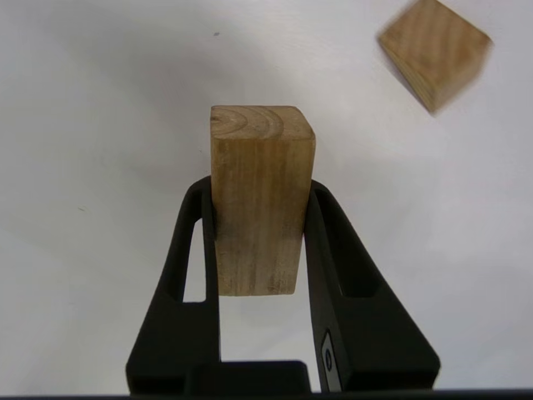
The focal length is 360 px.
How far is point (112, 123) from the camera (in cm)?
16.3
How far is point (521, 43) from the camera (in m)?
0.158
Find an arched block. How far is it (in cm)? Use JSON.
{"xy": [261, 200], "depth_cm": 10.7}
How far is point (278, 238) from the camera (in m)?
0.114
